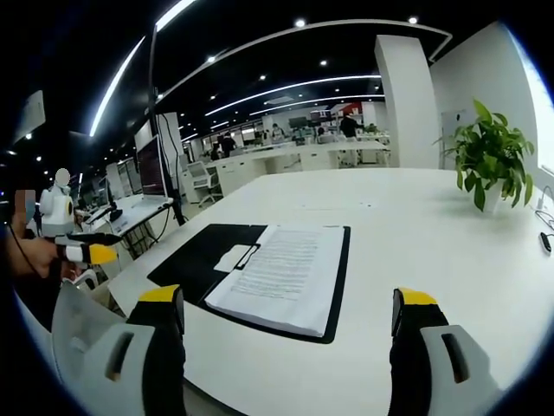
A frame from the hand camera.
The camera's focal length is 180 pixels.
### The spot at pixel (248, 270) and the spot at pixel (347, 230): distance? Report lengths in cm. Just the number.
26.3

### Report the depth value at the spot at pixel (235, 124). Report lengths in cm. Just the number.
546.3

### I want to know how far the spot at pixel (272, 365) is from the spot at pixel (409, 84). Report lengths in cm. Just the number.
313.4

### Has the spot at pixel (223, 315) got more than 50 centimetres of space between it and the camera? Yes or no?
no

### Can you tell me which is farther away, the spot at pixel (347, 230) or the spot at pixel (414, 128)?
spot at pixel (414, 128)

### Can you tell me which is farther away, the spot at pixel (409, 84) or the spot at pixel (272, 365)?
spot at pixel (409, 84)

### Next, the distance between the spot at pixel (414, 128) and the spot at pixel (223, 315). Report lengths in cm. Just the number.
298.6

